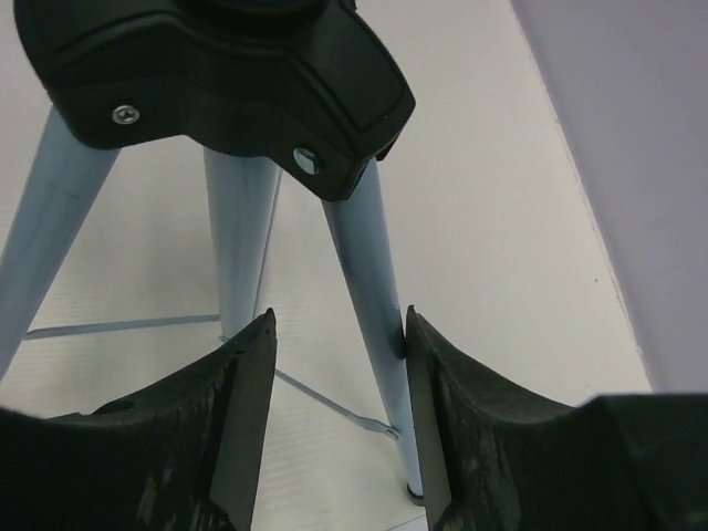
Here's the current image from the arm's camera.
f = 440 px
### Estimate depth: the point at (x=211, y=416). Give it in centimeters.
8.3

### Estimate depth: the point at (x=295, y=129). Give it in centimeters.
10.6

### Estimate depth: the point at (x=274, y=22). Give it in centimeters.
9.3

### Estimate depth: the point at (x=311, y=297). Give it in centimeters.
35.3

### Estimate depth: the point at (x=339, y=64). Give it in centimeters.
9.9

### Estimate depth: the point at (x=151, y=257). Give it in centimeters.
33.3

